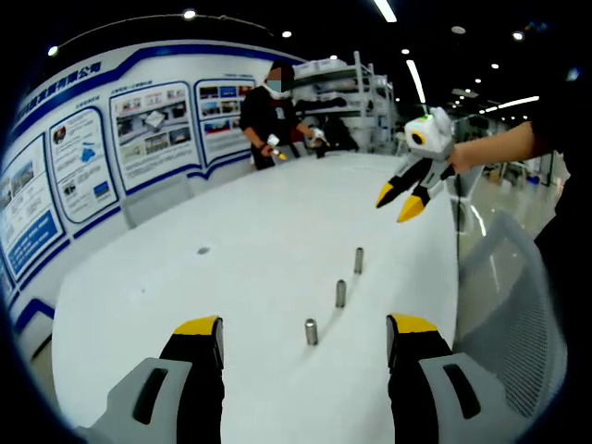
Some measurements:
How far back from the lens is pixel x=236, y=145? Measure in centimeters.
233.5 cm.

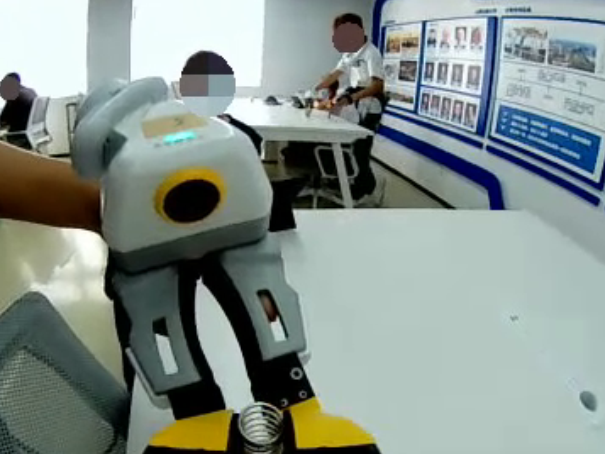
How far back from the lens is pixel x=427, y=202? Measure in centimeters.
350.2 cm.

